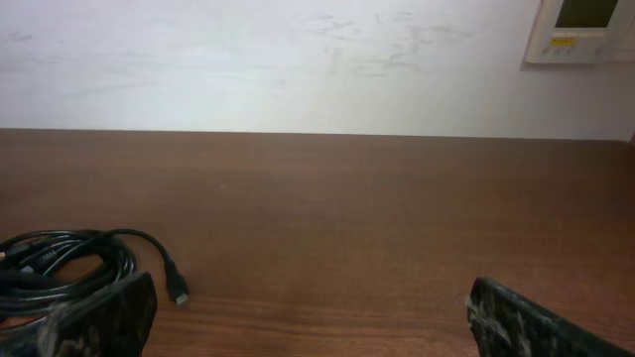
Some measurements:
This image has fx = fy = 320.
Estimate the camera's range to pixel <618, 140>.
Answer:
607 mm
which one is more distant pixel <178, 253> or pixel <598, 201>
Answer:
pixel <598, 201>
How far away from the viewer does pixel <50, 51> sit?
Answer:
572 mm
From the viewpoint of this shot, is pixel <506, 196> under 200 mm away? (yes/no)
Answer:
no
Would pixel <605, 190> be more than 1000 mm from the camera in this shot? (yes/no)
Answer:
no
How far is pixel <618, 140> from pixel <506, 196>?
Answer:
365 mm
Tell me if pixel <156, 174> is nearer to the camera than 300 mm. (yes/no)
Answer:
no
